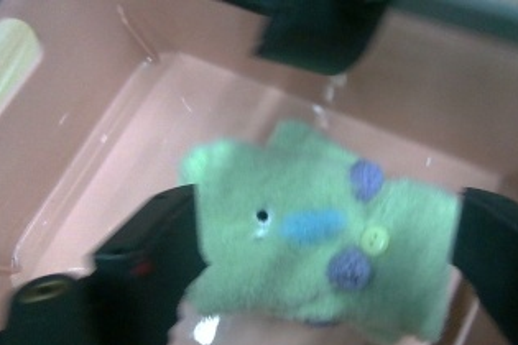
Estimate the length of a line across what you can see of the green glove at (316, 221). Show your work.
Actual size ~ 7.5 cm
Opposite edges: (300, 321), (330, 141)
Apparent size = sqrt((330 - 300)**2 + (321 - 141)**2) = 182 px
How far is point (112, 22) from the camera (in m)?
0.205
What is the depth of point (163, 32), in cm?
21.1
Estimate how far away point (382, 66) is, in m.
0.146
